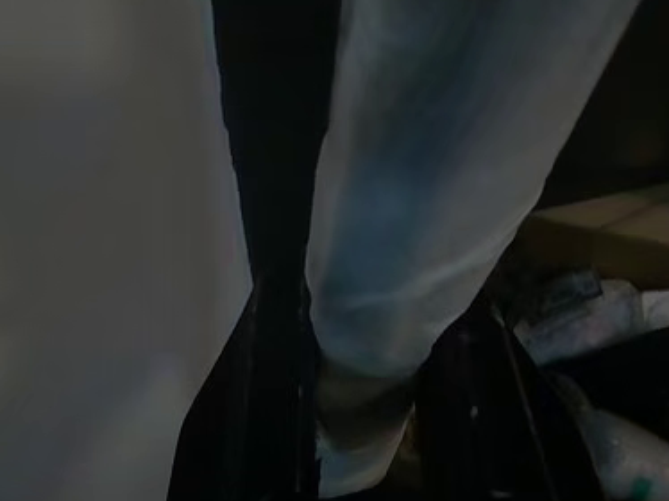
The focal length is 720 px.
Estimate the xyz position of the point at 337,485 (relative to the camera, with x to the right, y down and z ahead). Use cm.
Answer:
(0.0, 3.7, 11.4)

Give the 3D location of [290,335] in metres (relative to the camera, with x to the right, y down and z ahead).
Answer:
(-0.005, 0.009, 0.078)

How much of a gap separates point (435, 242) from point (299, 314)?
0.022 m

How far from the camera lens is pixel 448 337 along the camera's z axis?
7.9cm

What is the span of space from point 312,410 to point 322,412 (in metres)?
0.016

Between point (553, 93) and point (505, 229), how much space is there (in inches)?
0.60

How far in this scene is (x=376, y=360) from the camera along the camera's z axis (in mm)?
79

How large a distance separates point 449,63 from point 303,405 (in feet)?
0.121

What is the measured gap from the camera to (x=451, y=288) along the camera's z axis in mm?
71

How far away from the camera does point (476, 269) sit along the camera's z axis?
0.235 ft

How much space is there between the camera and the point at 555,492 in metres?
0.071

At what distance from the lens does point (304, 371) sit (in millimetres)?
75

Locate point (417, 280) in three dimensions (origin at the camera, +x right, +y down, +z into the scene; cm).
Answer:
(0.8, 0.3, 6.8)

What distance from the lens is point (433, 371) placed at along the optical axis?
80 millimetres

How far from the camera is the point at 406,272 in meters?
0.067

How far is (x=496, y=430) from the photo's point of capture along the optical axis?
0.073 metres
